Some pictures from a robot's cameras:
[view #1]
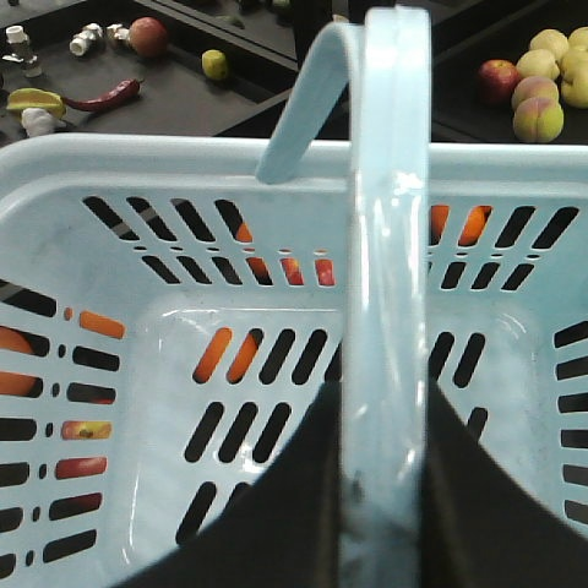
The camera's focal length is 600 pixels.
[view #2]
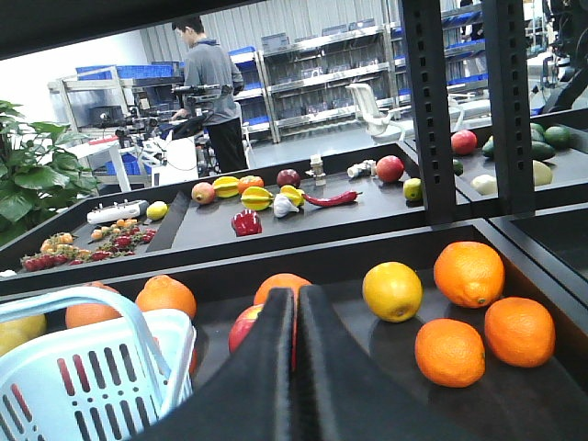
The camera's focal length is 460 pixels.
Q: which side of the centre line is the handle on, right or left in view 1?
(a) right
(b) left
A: a
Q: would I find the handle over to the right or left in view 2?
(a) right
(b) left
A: b
